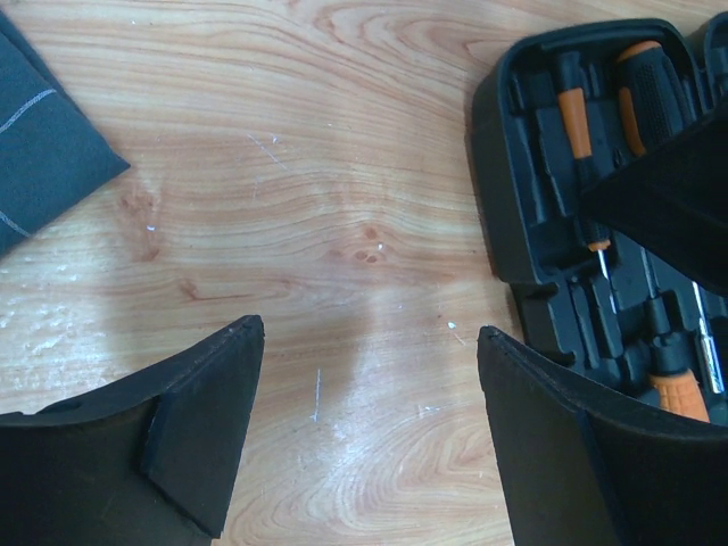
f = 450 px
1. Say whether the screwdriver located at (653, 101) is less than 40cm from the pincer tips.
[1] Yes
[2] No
1
